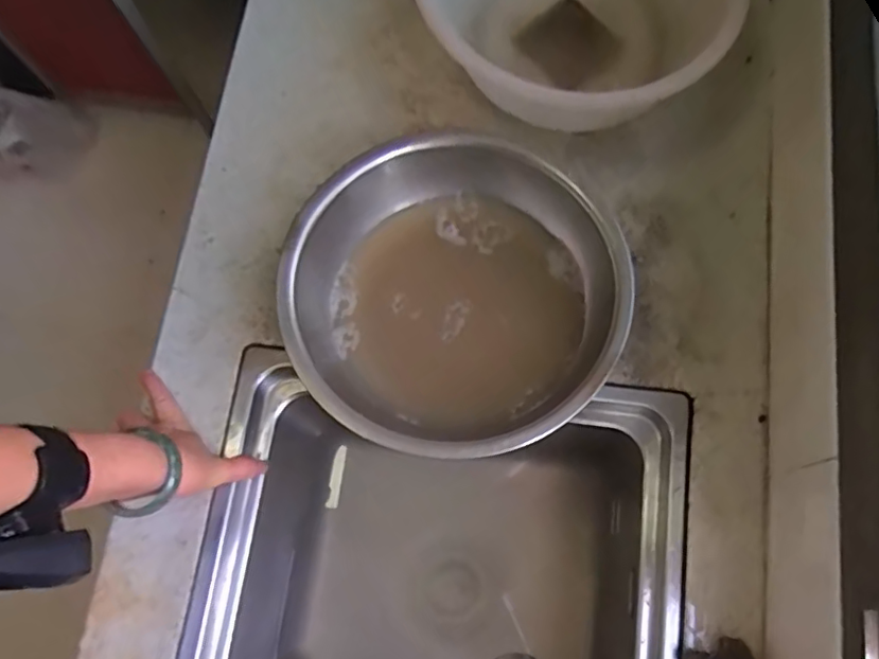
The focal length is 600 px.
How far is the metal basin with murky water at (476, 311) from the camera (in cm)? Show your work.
Edges: (275, 296), (634, 296)
True size ≈ 32.9 cm
Size in pixels = 634 - 275 = 359 px
Distance from the camera = focal length · true size / size in pixels = 600 · 32.9 / 359 = 55.0 cm
